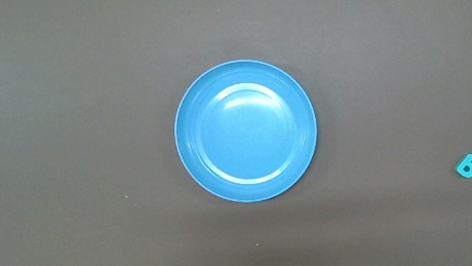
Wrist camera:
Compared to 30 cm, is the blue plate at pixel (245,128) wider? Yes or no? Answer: No
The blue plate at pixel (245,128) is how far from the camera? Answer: 56.8 cm.
